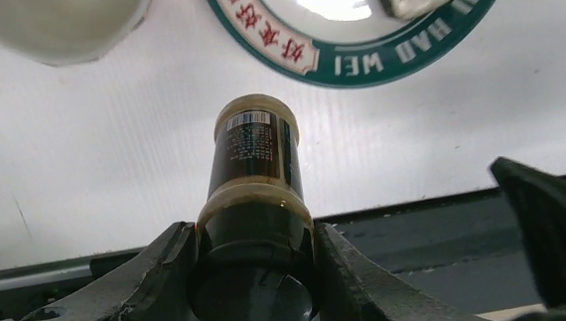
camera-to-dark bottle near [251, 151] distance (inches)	6.4
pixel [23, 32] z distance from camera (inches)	6.7
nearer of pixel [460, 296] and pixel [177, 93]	pixel [177, 93]
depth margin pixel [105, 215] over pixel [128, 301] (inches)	9.7
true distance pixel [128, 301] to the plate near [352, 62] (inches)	9.4
